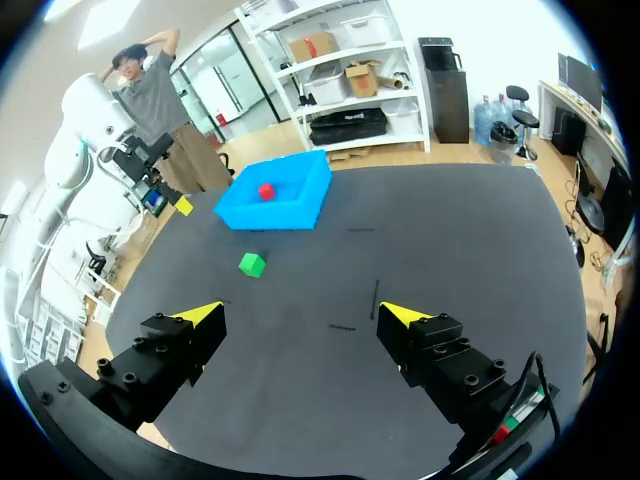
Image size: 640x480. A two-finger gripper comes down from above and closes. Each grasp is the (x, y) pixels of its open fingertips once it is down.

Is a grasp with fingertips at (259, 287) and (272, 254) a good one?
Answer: No

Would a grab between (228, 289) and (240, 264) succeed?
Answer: No

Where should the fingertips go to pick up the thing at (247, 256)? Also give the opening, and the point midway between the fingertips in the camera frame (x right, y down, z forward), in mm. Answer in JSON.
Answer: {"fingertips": [[247, 280], [261, 255]], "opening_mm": 55, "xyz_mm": [-98, 62, 371]}

